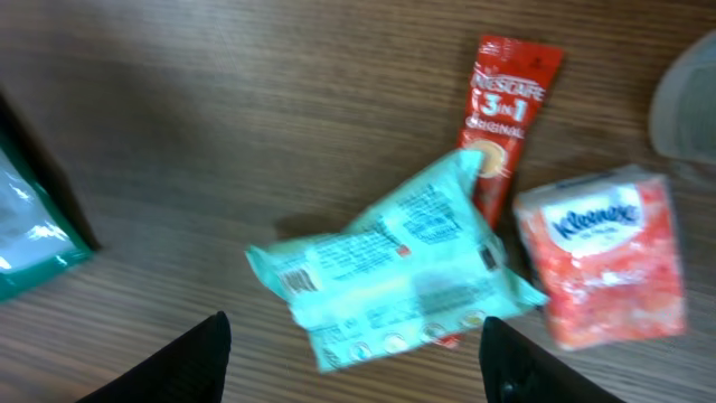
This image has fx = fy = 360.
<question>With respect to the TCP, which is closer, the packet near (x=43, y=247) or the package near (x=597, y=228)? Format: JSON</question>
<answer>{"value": "package"}</answer>
